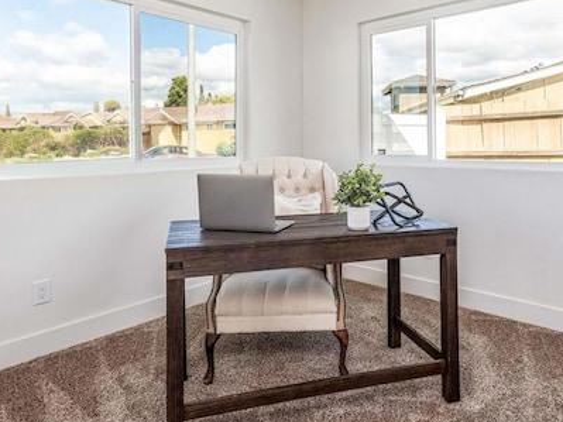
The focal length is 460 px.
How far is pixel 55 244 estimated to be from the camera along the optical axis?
272 cm

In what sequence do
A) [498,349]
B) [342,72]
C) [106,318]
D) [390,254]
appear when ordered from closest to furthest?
[390,254] → [498,349] → [106,318] → [342,72]

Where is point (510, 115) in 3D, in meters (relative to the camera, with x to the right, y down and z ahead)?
(1.54, -0.64, 2.93)

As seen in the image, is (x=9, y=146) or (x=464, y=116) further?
(x=464, y=116)

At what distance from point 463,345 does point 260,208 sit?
1489mm

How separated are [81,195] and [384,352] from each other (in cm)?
193

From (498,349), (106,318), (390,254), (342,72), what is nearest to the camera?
(390,254)

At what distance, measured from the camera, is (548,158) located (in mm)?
2765

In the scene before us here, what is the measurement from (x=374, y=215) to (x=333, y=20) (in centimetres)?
218

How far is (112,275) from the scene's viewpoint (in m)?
2.98

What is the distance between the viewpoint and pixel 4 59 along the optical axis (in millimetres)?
2551

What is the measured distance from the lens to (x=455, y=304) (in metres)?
1.96

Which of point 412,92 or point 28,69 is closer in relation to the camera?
point 28,69

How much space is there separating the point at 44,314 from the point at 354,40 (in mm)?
2866

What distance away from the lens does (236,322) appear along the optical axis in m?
2.17

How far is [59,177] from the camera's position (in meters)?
2.71

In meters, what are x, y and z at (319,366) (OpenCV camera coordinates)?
(0.20, 0.77, 2.38)

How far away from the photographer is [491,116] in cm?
301

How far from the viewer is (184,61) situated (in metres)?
3.34

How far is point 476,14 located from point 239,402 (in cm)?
283

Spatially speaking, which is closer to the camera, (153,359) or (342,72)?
(153,359)

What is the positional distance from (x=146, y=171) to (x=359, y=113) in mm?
1708

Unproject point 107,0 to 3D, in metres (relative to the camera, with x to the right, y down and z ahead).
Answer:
(-1.07, -1.31, 2.90)
